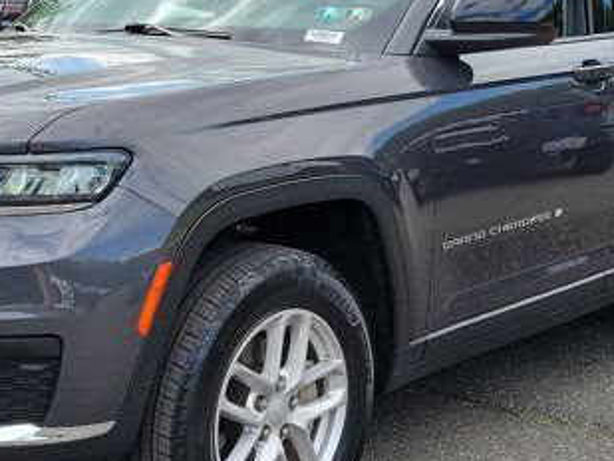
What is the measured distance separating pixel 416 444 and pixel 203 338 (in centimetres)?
140

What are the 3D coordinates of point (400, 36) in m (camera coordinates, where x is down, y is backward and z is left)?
(-0.55, -3.56, -0.27)

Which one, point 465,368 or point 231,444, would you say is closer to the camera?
point 231,444

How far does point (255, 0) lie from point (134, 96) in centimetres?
115

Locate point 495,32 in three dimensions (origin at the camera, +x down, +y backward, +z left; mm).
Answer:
(-553, -3513, -526)

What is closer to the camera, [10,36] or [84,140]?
[84,140]

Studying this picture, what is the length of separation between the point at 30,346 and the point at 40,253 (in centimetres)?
20

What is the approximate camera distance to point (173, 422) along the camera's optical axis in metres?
2.83

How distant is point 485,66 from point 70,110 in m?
1.47

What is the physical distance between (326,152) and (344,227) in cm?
31

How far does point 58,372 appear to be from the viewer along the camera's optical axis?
265 centimetres

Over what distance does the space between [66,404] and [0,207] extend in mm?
447

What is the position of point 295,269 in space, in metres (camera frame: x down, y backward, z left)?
(0.10, -3.08, 0.03)

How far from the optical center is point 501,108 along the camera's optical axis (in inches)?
147

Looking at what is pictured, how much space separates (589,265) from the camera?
4.24 metres

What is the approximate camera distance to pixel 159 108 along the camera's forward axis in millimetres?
2844

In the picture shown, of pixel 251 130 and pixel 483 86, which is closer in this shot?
pixel 251 130

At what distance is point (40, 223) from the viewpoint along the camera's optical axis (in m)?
2.63

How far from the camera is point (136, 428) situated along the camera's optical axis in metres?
2.77

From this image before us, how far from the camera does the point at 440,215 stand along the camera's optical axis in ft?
11.5

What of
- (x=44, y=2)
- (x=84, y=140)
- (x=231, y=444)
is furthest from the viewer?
(x=44, y=2)

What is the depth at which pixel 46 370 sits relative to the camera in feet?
8.70

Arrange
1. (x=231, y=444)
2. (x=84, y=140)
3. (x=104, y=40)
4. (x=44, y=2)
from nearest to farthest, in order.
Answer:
(x=84, y=140), (x=231, y=444), (x=104, y=40), (x=44, y=2)
